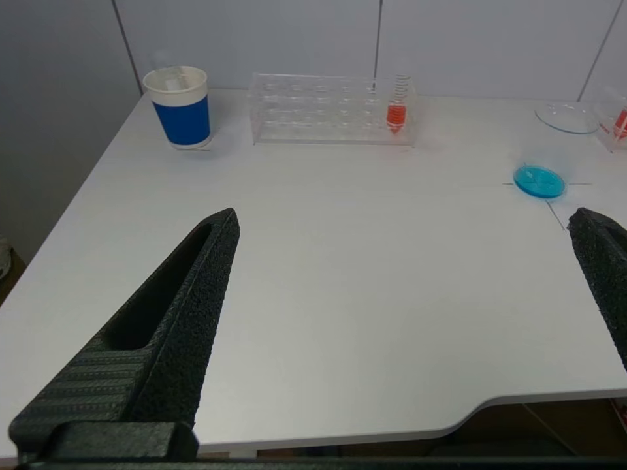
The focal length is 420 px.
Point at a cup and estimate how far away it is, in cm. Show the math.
Pixel: (175, 83)
Endpoints: (173, 66), (179, 148)
Apparent size = √((179 - 173)² + (148 - 66)²) = 82 px
Actual size ≈ 11.3 cm
Distance = focal length · actual size / apparent size = 420 · 11.3 / 82 = 57.9 cm
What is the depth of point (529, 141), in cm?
68.2
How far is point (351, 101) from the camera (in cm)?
65.9
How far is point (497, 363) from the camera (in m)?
0.39
